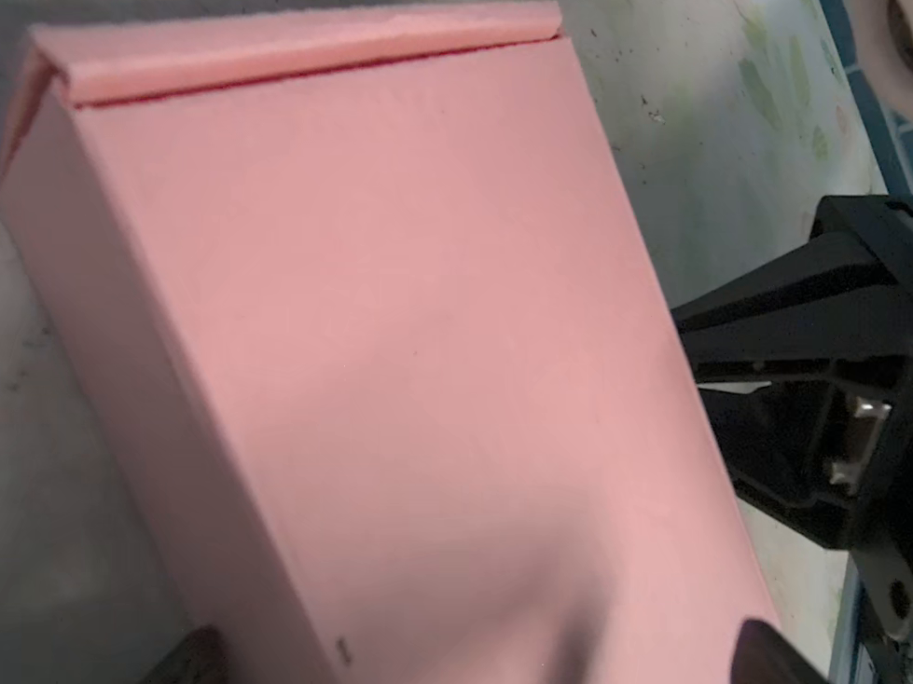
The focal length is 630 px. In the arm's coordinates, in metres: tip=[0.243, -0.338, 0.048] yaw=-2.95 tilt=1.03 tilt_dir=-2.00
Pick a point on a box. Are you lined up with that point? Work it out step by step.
Box: pixel (379, 308)
Going straight down, the gripper lands at: (469, 654)
Offset right in the picture ≈ -0.022 m
Offset up in the picture ≈ 0.045 m
Picture right, in the arm's axes = (cos(yaw), sin(yaw)) = (cos(-2.95), sin(-2.95)) = (-0.982, -0.190)
Picture up, in the arm's axes = (-sin(yaw), cos(yaw)) = (0.190, -0.982)
Move = offset right * picture right + offset up * picture up = -0.022 * (-0.982, -0.190) + 0.045 * (0.190, -0.982) = (0.030, -0.040) m
Goal = tip + move = (0.243, -0.338) + (0.030, -0.040) = (0.273, -0.378) m
Length of the move = sqrt(0.030^2 + (-0.040)^2) = 0.050 m
Lined up (within 0.02 m)? 0.050 >= 0.02, so no
